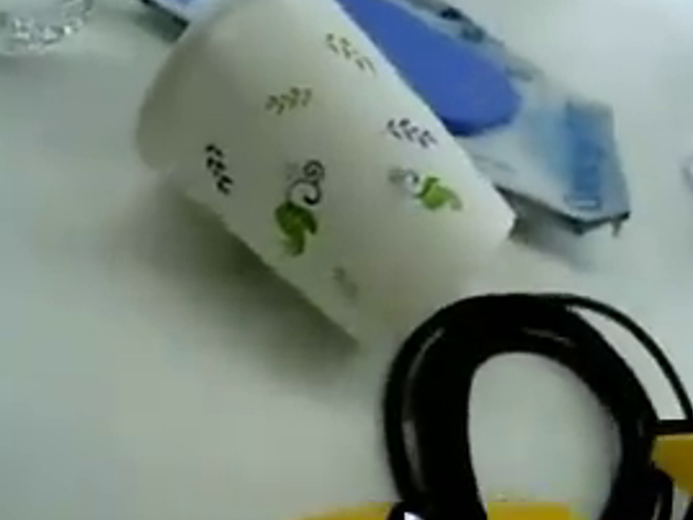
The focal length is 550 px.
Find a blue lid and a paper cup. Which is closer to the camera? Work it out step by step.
Blue lid: pixel (457, 81), depth ≈ 23.0 cm
Paper cup: pixel (279, 119), depth ≈ 11.0 cm
Comparison: 11.0 < 23.0
Closer to the camera: paper cup
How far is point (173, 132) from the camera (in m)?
0.12
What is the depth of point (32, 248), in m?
0.12
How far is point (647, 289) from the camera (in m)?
0.24
